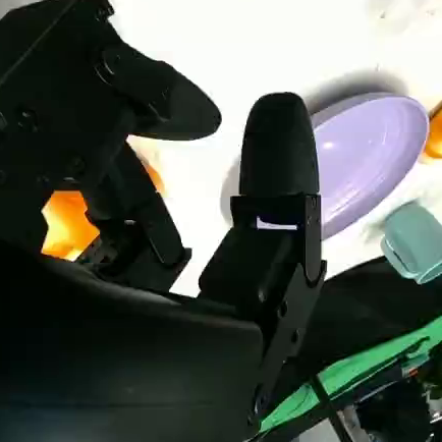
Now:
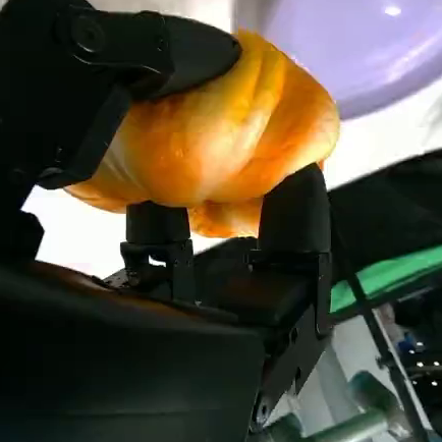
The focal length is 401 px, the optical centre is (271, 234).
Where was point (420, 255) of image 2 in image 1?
[372, 351]
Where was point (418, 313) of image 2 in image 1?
[382, 412]
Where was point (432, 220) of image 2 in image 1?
[378, 318]
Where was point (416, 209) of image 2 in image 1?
[363, 309]
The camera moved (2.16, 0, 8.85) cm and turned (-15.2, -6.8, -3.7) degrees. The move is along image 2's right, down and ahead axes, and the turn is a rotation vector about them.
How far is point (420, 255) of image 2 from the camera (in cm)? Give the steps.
Same point in image 1: (372, 351)
Lens distortion: small
With the camera's turn undone = (372, 351) rotated by (15.2, 6.8, 3.7) degrees = (415, 251)
Shift in x = 415 - 420 = -5 px, too small to triangulate
Depth: about 85.6 cm
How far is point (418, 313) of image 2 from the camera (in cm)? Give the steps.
Same point in image 1: (382, 412)
Lens distortion: small
With the camera's turn undone = (382, 412) rotated by (15.2, 6.8, 3.7) degrees = (416, 308)
Shift in y = 308 - 313 = -5 px, too small to triangulate
Depth: about 343.4 cm
